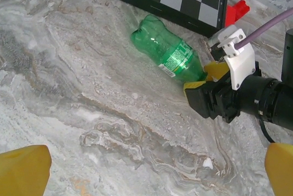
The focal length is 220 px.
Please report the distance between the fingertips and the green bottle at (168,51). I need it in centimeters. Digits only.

27.0

